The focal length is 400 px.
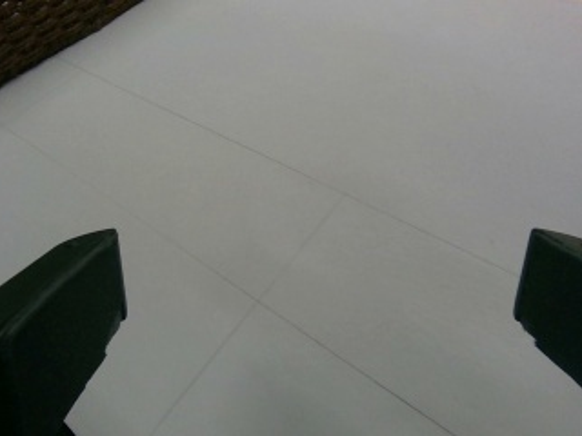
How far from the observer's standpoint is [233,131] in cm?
31.0

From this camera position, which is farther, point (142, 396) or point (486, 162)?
point (486, 162)

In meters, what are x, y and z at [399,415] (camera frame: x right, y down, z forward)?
(0.051, 0.093, 0.186)

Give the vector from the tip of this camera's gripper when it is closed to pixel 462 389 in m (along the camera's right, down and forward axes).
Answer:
(0.076, 0.076, 0.077)

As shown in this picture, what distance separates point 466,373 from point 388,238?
0.273 ft

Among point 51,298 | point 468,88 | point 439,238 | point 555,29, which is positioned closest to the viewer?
point 51,298

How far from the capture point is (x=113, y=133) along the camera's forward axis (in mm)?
324

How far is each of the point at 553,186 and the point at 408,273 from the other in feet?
0.37

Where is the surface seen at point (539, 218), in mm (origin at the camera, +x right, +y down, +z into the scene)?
(148, 1, 238)

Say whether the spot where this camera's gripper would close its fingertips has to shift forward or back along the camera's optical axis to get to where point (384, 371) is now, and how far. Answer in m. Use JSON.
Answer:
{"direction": "forward", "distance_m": 0.086}

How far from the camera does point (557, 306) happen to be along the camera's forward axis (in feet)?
0.27

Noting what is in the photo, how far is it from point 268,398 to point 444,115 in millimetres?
232

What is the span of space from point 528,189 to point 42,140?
0.37 m

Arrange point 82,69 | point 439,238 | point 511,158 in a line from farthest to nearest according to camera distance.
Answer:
point 82,69 > point 511,158 > point 439,238

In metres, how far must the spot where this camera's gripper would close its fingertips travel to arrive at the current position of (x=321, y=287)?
0.12

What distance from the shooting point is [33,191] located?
0.968ft

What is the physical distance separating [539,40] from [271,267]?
11.80 inches

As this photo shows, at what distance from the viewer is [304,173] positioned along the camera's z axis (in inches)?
10.93

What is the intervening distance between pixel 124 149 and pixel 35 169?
73mm

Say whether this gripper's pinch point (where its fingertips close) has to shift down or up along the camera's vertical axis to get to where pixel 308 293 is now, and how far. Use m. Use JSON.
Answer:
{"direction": "down", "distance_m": 0.037}

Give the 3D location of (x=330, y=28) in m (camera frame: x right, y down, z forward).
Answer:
(0.038, -0.183, 0.380)

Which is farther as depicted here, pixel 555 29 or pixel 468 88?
pixel 555 29

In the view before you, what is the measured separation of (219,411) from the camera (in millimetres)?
195

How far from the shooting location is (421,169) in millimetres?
269

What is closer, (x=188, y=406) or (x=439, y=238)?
(x=188, y=406)

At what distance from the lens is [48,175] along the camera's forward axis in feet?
1.00

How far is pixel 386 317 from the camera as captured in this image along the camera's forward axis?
0.21 meters
